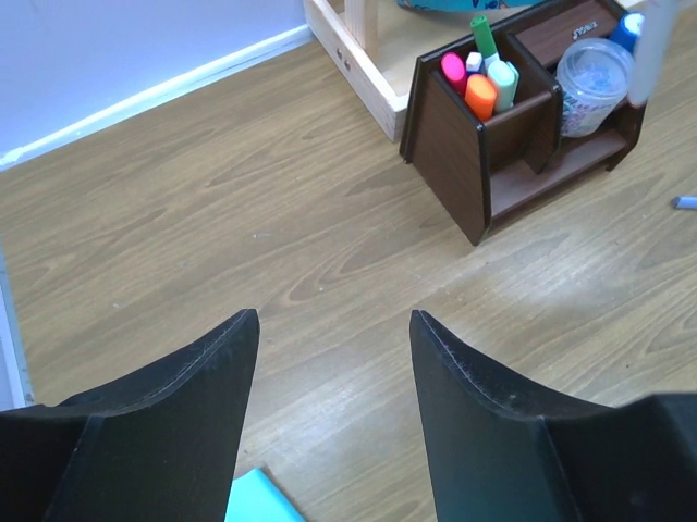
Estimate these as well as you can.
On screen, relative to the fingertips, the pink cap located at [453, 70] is higher.
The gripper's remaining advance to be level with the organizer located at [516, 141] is 254 millimeters.
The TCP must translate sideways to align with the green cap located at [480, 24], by 104 millimeters right.
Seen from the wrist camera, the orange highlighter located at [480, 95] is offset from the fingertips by 104 millimeters right.
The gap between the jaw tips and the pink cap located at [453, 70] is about 270 millimeters.
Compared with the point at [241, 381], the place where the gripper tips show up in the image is higher.
